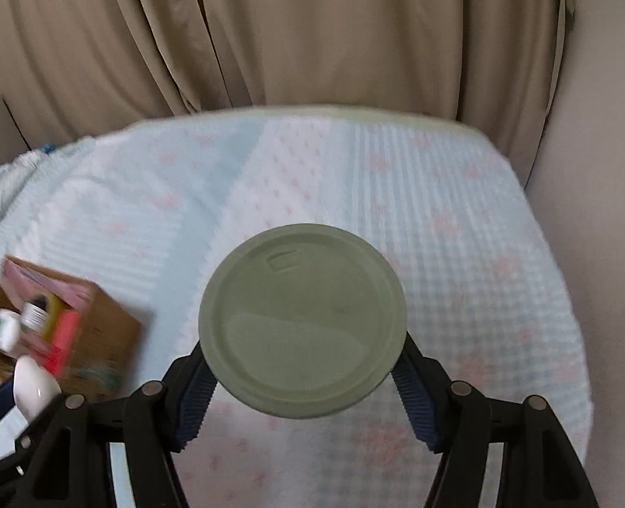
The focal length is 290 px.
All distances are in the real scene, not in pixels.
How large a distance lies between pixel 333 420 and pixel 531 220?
40.5 cm

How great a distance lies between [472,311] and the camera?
273 mm

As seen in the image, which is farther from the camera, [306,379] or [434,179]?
[434,179]

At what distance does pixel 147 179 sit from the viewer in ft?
1.512

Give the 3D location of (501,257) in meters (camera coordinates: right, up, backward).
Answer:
(0.248, -0.005, -0.311)

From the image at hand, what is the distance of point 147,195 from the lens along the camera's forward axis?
0.431 metres

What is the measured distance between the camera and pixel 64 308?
27.1 cm

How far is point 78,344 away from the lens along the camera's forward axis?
189 mm

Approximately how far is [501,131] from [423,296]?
0.574 metres

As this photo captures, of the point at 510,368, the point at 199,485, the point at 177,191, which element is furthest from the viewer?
the point at 177,191

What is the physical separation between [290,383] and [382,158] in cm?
43.1

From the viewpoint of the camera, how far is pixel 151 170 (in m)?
0.476

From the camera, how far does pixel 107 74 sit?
0.546 meters

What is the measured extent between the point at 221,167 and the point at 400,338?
0.452 m

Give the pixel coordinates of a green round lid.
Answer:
(302,322)

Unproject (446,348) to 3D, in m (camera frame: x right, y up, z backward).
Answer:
(0.136, -0.095, -0.252)

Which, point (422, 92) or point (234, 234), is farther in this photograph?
point (422, 92)

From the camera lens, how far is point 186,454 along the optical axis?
201 millimetres
